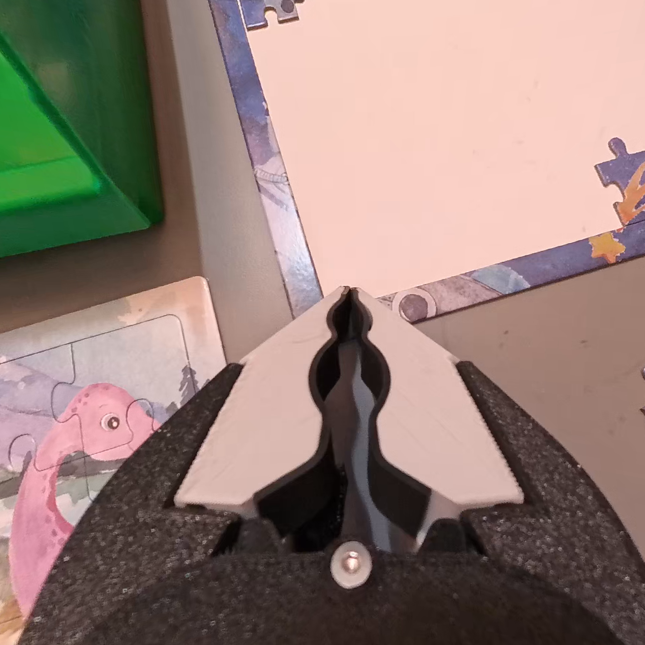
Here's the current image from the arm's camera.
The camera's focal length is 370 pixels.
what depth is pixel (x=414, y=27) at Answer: 18.4 cm
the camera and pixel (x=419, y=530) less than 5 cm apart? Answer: No
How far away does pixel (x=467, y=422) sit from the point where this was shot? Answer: 7.5 cm
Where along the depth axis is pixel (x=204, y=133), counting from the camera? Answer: 18.2 cm
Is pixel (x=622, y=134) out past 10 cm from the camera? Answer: Yes
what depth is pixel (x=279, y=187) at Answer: 17.1 cm
